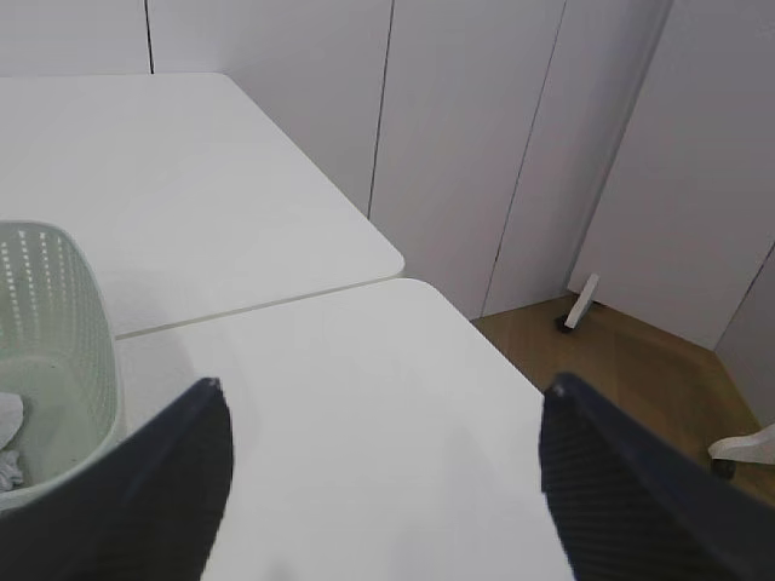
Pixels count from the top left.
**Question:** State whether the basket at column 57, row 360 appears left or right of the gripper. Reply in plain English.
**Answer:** With respect to the fingers, the basket at column 57, row 360 is located on the left.

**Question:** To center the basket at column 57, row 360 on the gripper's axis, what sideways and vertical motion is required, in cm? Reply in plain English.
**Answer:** The sideways and vertical offset from the gripper's axis to the basket at column 57, row 360 is 20.8 cm to the left and 14.2 cm down.

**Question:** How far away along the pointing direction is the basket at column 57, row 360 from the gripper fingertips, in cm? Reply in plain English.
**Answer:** The axial distance from the jaws to the basket at column 57, row 360 is 23.4 cm.

